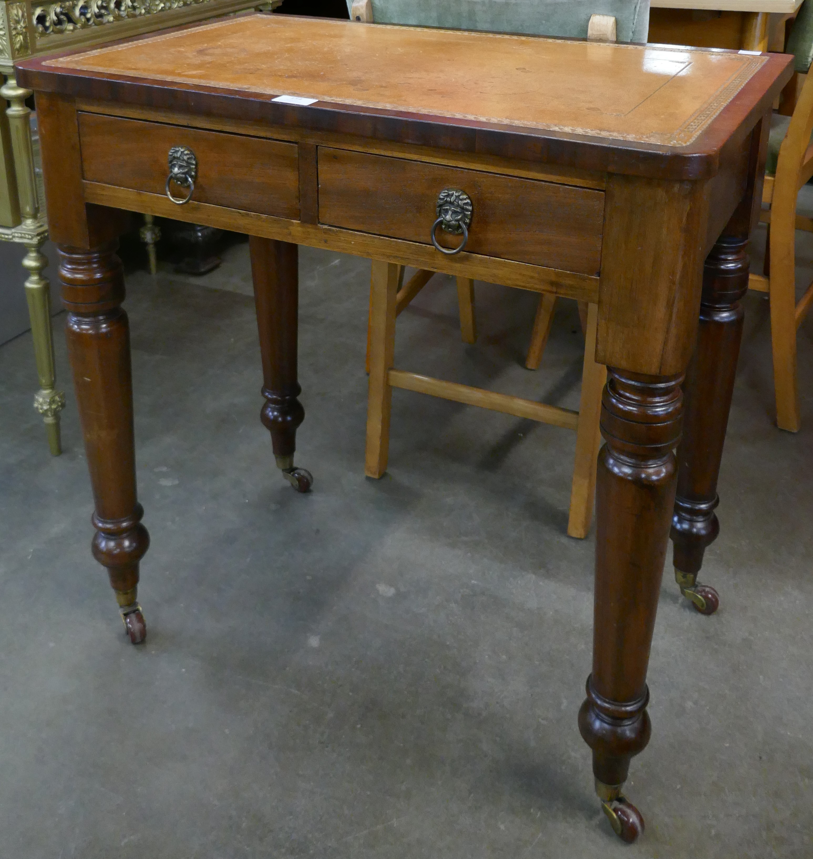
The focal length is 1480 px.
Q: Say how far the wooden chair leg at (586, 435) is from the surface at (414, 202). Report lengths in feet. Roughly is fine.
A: 2
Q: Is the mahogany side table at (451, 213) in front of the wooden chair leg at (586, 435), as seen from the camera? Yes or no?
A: Yes.
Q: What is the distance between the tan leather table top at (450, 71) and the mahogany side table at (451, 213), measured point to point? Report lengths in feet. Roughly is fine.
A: 1
